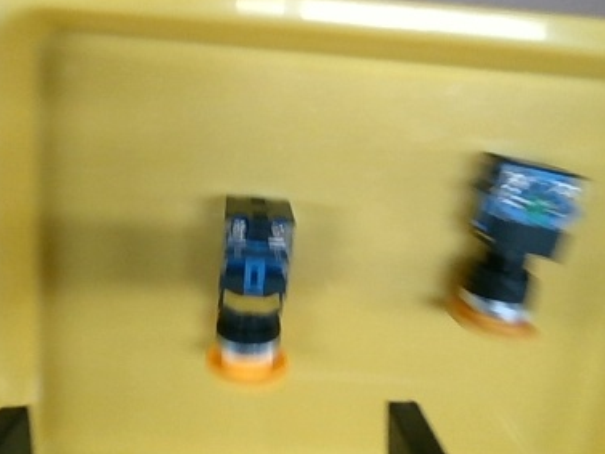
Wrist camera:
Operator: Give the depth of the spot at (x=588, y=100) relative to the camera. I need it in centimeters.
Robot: 28.5
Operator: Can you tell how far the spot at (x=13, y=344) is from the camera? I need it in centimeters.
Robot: 28.4
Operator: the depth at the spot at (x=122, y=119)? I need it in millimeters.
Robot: 269
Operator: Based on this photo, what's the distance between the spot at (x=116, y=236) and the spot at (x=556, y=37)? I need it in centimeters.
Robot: 20.6
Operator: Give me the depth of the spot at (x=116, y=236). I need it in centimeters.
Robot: 28.5
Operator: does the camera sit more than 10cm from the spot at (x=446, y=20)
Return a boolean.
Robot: True
